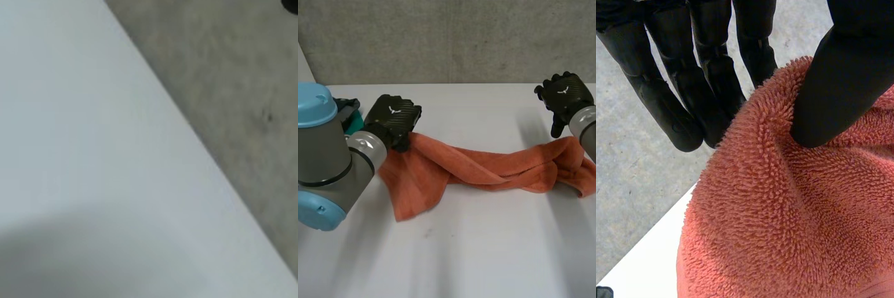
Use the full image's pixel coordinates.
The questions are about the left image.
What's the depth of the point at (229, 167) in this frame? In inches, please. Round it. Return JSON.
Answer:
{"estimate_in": 23}
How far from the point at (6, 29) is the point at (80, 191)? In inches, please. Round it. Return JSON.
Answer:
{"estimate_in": 6}
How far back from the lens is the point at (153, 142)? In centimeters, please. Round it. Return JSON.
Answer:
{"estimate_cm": 53}
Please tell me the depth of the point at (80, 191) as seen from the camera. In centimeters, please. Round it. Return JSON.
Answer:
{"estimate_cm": 41}
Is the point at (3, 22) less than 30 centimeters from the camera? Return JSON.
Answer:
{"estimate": false}
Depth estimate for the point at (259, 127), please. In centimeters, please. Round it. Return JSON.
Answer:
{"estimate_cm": 58}
